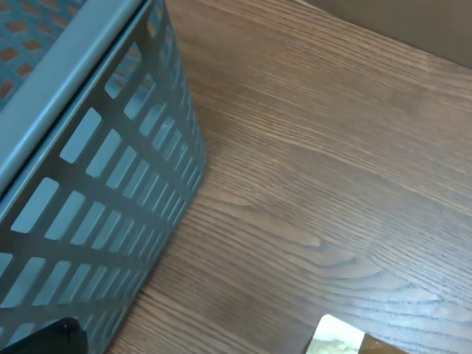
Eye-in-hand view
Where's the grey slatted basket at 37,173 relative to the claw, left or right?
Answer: My answer: left.
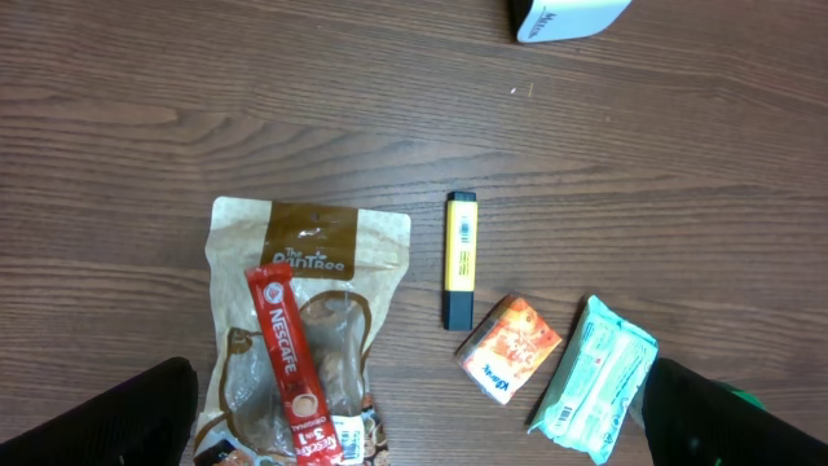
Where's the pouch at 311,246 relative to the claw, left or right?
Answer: My answer: left.
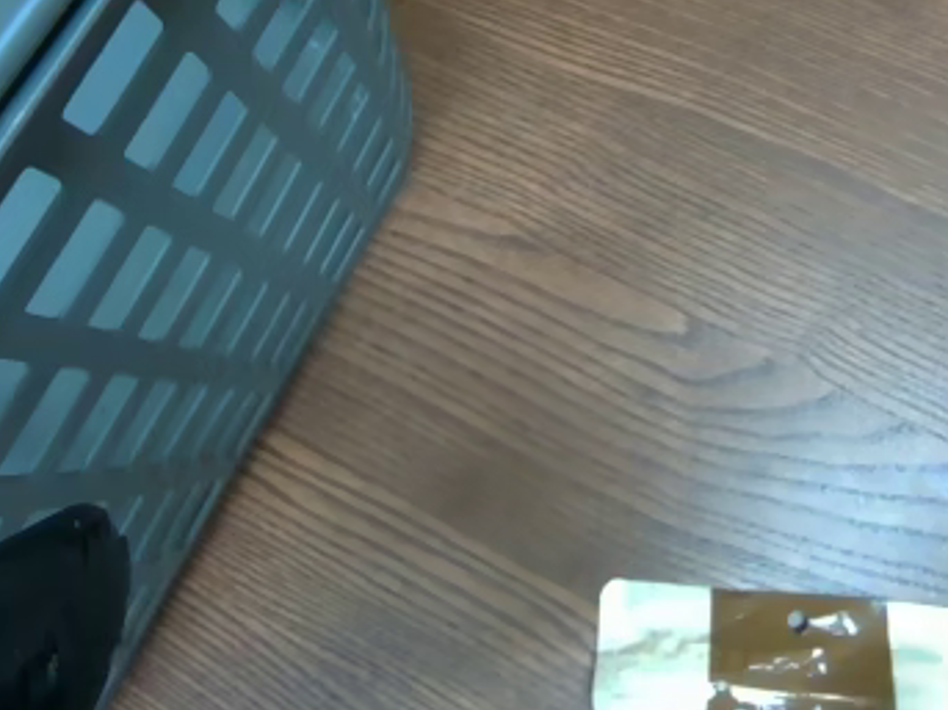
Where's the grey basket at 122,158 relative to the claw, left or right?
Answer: My answer: left.
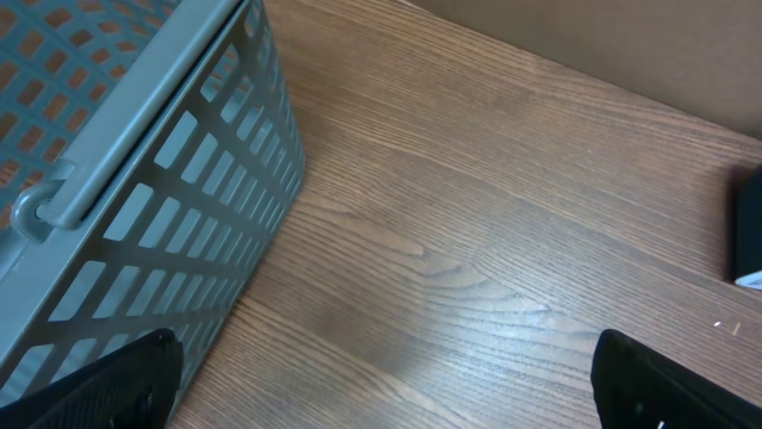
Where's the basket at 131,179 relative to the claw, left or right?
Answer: My answer: left.
